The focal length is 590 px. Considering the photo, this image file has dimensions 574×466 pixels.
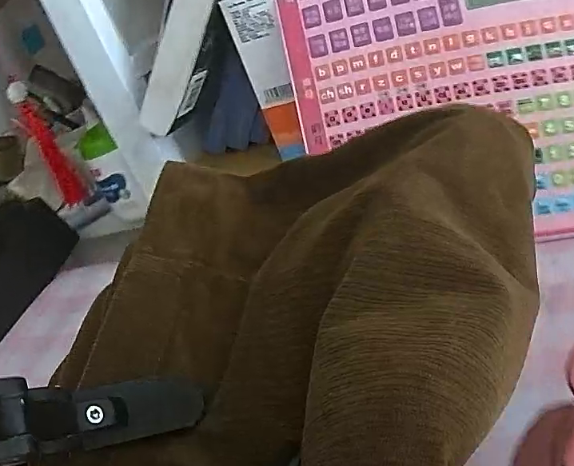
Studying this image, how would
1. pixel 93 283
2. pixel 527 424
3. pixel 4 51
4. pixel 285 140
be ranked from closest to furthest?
pixel 527 424, pixel 285 140, pixel 93 283, pixel 4 51

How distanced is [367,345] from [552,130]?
272mm

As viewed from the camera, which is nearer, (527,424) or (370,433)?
(370,433)

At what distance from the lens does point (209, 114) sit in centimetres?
52.2

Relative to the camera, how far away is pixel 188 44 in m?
0.398

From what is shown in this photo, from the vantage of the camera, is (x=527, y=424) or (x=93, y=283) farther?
(x=93, y=283)

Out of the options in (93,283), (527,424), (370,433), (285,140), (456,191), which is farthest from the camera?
(93,283)

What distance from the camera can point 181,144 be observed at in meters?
0.486

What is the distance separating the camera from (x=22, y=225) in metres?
0.589

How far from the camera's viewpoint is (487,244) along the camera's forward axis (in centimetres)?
13.6

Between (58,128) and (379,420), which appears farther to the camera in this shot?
(58,128)

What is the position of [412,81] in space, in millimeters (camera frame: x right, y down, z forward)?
(76, -95, 358)

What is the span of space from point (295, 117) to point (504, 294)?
1.070 feet

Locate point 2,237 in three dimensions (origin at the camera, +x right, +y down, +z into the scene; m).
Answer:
(-0.300, -0.003, 0.580)

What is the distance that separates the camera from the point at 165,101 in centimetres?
41.7

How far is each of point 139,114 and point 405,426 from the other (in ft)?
1.285

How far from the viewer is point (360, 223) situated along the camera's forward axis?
0.140m

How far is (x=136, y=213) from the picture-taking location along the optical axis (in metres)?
0.599

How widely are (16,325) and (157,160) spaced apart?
231mm

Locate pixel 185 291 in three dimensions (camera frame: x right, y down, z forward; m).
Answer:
(-0.027, 0.015, 0.156)

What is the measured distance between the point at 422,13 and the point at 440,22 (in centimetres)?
1.3

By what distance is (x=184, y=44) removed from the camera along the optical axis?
1.307 feet

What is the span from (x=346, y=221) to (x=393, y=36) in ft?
0.828
